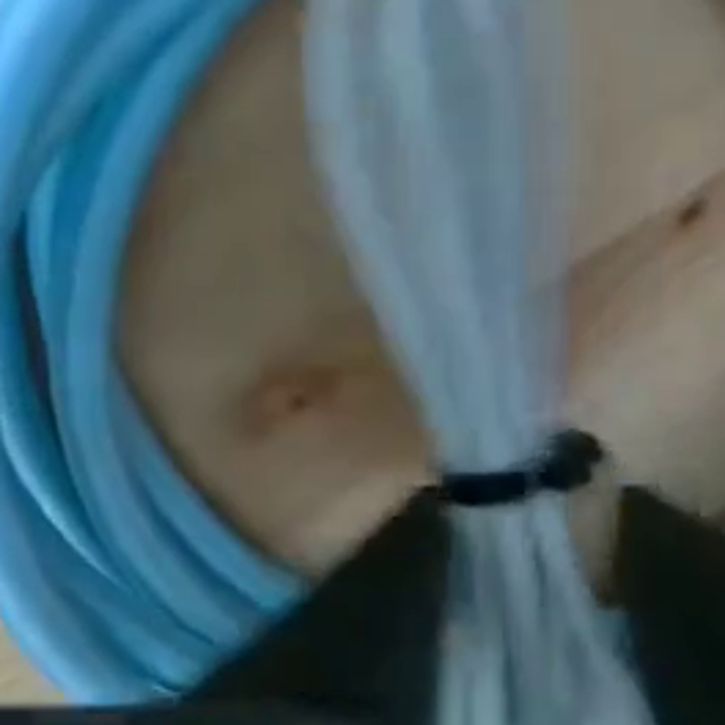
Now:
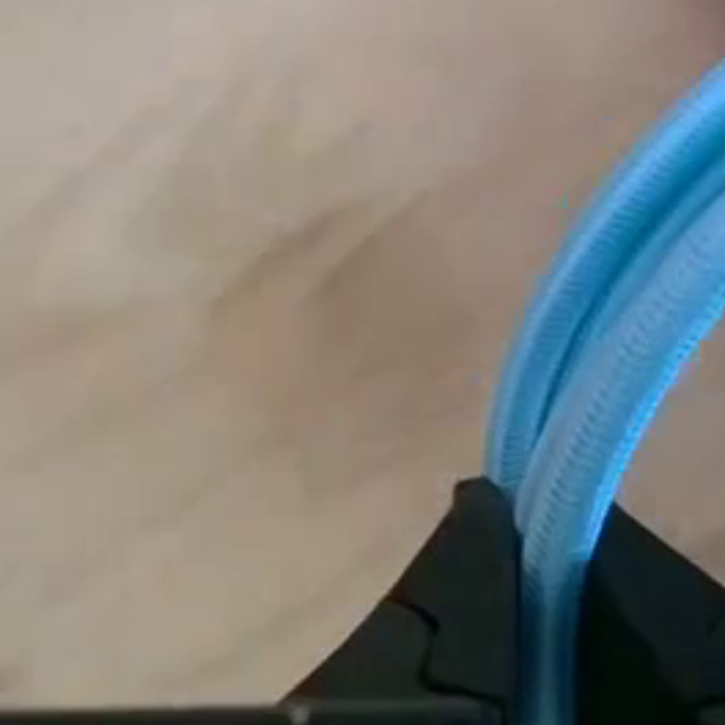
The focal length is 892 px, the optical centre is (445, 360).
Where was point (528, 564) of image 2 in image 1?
on the gripper
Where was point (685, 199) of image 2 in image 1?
moved
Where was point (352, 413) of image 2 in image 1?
out of view
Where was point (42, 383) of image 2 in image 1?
out of view
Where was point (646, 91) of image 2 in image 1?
out of view
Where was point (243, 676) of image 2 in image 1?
out of view
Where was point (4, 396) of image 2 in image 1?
out of view
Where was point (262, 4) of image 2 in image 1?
out of view
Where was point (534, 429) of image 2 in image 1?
moved
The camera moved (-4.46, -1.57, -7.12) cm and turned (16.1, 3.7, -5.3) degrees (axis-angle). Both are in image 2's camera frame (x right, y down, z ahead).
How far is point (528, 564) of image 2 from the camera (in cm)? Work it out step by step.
In image 1: it moves with the camera, so can't triangulate
Depth ≈ 8.6 cm
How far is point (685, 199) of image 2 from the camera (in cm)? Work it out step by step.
In image 1: it moved, so can't triangulate
Depth ≈ 8.8 cm
